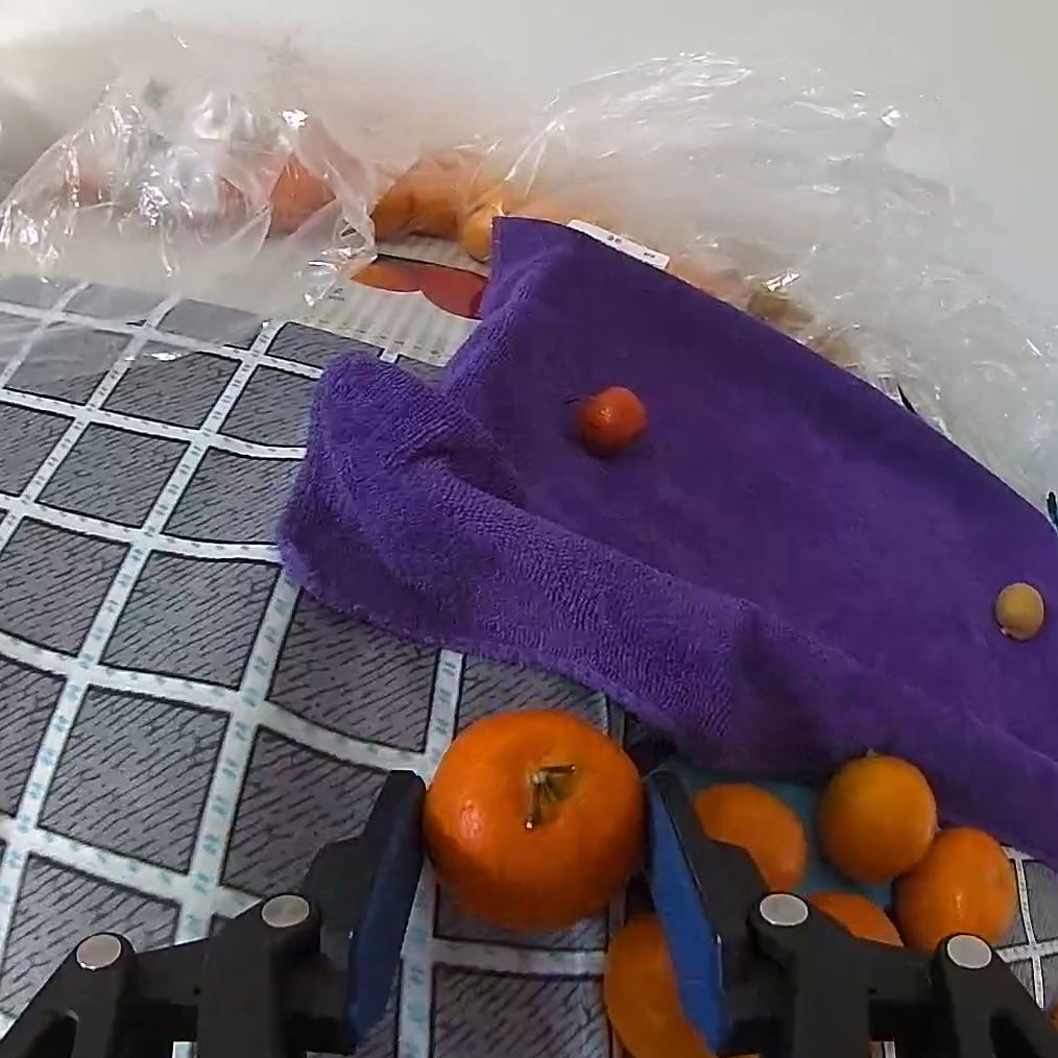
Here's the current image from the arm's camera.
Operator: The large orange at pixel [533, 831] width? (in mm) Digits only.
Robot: 38
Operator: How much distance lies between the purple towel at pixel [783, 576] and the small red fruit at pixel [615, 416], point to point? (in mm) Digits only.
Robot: 78
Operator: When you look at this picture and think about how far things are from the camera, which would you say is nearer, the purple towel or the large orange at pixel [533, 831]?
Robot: large orange
